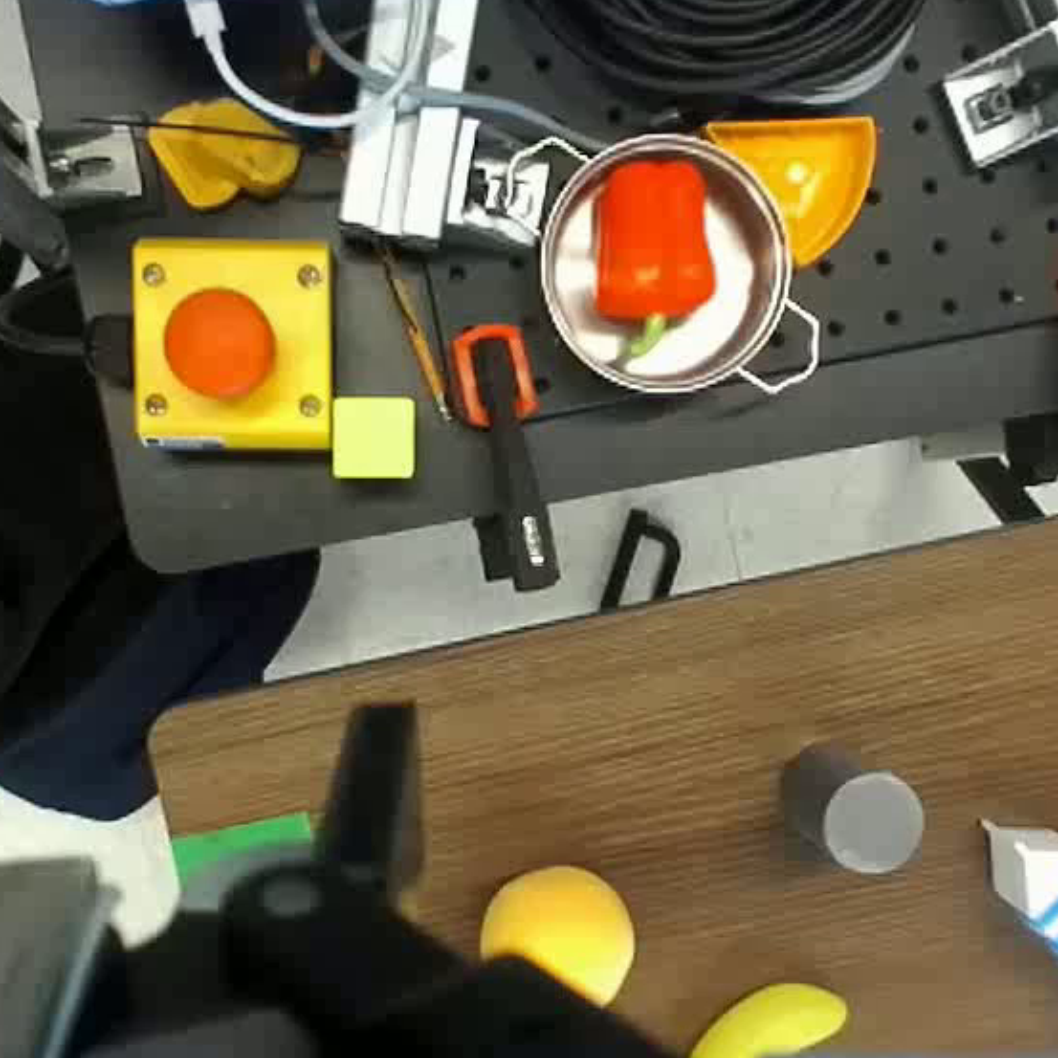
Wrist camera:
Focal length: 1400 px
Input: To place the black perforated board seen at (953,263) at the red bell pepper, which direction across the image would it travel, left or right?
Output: left
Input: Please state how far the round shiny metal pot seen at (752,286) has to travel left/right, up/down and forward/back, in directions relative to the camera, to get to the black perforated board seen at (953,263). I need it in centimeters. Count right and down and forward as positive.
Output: (+9.1, -1.6, +2.9)
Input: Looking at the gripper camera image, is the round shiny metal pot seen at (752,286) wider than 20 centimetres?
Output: No.
